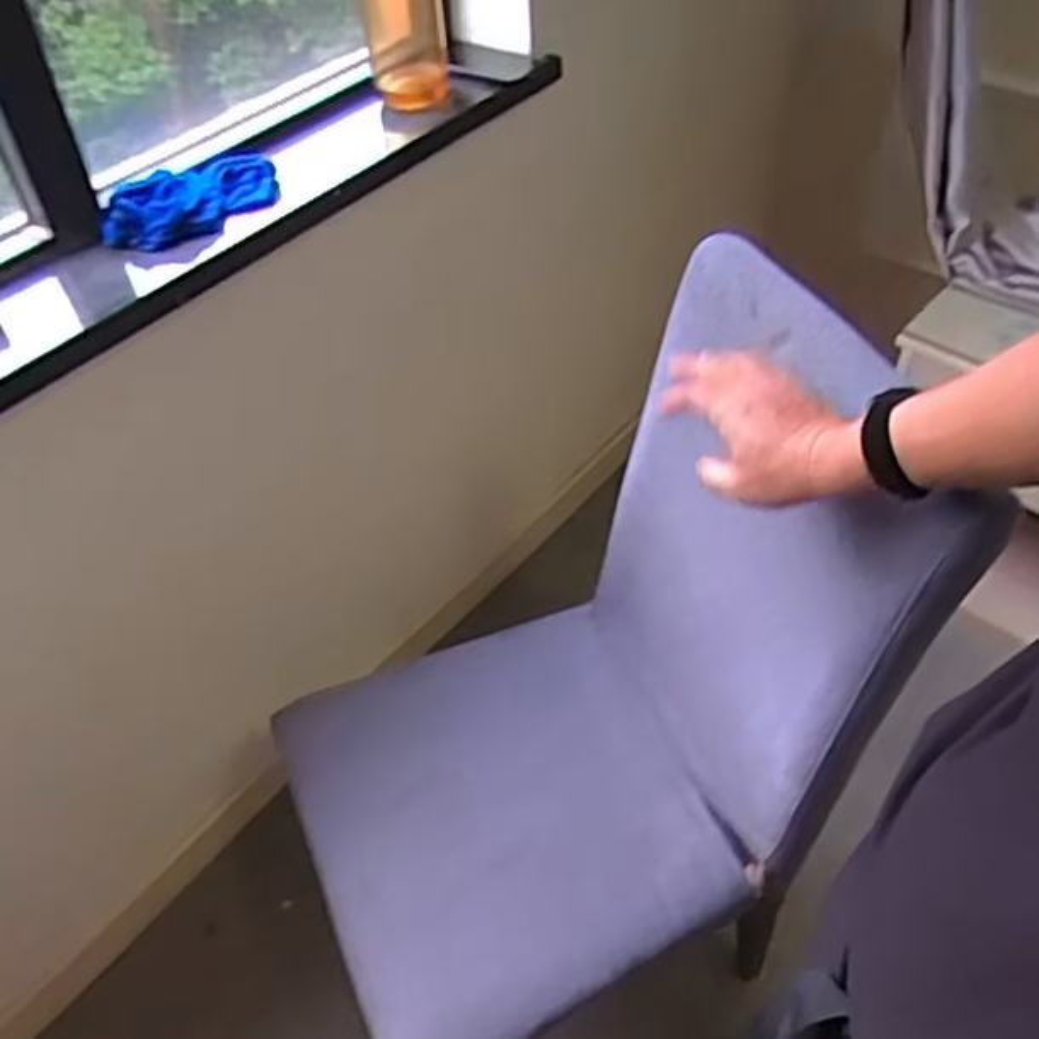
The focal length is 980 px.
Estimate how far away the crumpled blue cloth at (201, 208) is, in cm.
109.6
